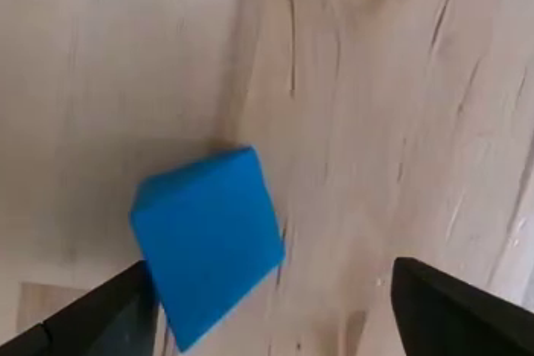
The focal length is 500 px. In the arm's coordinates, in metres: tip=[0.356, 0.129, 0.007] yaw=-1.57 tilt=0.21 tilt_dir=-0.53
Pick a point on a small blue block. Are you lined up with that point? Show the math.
Small blue block: pixel (203, 215)
Where the gripper would land: (278, 272)
Gap right in the picture: about -0.017 m
Gap up in the picture: about 0.016 m
Picture right, in the arm's axes = (cos(yaw), sin(yaw)) = (cos(-1.57), sin(-1.57)) = (0.001, -1.000)
Picture up, in the arm's axes = (-sin(yaw), cos(yaw)) = (1.000, 0.001)
Move = gap right * picture right + gap up * picture up = -0.017 * (0.001, -1.000) + 0.016 * (1.000, 0.001) = (0.016, 0.017) m
Target = tip + move = (0.356, 0.129) + (0.016, 0.017) = (0.372, 0.146) m
Length of the move = sqrt(0.016^2 + 0.017^2) = 0.023 m
Lined up (within 0.02 m)? 0.023 >= 0.02, so no
